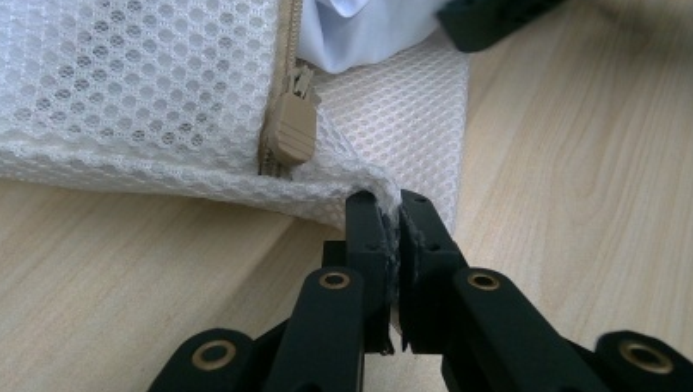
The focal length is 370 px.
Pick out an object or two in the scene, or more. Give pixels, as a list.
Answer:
- mesh bag (143, 86)

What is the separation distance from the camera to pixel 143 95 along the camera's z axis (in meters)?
0.10

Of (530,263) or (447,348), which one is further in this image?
(530,263)

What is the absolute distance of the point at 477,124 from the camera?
0.15 m

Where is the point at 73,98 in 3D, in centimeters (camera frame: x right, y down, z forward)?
(-7.6, -2.7, 10.3)

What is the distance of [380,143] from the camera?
0.417ft

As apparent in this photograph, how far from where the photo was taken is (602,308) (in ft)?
0.43

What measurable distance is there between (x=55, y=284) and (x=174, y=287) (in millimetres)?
31

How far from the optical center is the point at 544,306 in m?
0.13

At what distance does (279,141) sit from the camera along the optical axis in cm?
9.4

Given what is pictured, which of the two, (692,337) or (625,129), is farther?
(625,129)

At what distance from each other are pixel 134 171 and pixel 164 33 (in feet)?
0.12

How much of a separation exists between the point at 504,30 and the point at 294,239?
11.5 centimetres

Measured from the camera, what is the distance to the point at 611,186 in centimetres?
15.6

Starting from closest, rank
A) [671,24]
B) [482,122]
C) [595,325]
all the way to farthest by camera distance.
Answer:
[595,325]
[482,122]
[671,24]

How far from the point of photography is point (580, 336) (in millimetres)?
126

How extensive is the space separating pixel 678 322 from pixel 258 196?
159 mm

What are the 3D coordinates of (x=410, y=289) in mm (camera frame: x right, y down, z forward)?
(13, 19, 77)
